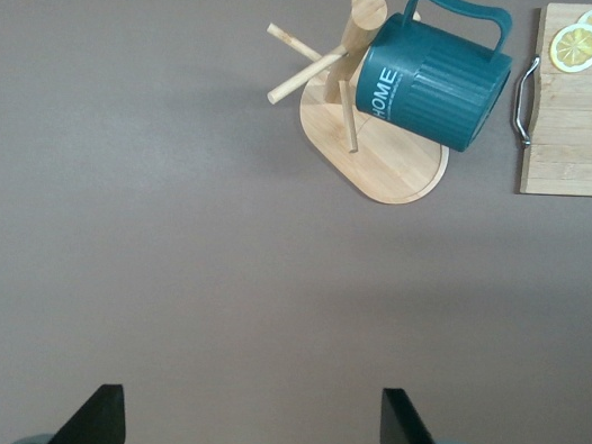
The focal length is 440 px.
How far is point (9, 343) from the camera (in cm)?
64.0
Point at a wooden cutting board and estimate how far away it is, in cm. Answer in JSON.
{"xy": [584, 109], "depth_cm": 56.4}
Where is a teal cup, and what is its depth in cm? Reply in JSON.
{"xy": [433, 83], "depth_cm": 32.3}
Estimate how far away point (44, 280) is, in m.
0.625
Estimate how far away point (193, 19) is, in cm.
56.8
